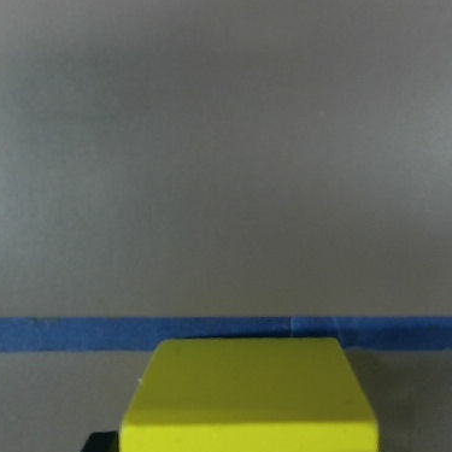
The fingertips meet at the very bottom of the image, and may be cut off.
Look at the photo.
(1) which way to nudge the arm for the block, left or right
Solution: Left
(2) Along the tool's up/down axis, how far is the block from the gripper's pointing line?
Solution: 1.0 inches up
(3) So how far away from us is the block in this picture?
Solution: Roughly 4.3 inches
